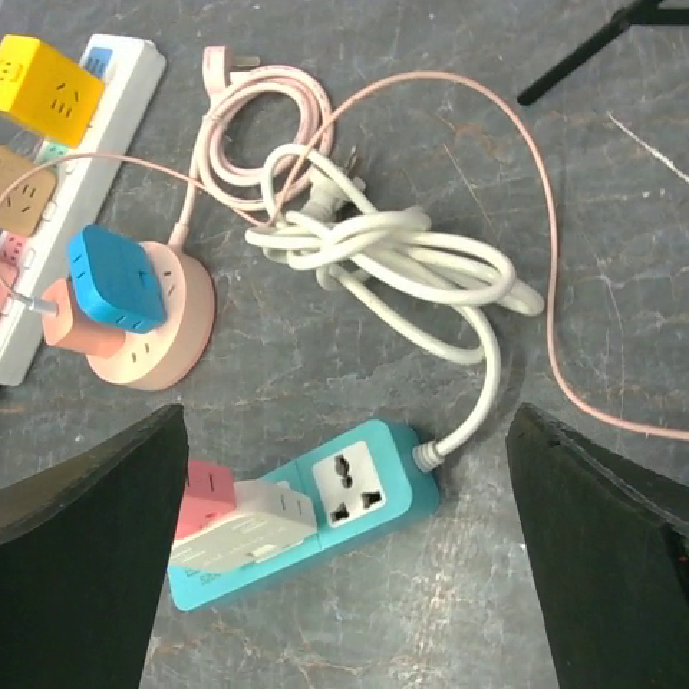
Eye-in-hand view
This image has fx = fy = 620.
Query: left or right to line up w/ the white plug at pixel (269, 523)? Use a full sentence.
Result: Relative to the gripper, the white plug at pixel (269, 523) is on the left.
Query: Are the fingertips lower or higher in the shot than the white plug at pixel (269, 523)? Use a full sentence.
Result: The fingertips are higher in the shot.
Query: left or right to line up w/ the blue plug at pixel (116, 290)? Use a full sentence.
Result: Relative to the gripper, the blue plug at pixel (116, 290) is on the left.
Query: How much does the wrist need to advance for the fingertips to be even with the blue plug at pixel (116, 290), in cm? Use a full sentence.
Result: The remaining forward travel before the fingers are even with the blue plug at pixel (116, 290) is 17.5 cm.
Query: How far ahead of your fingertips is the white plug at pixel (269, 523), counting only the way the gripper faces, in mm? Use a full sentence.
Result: In the pointing direction, the distance still to close between the jaws and the white plug at pixel (269, 523) is 31 mm.
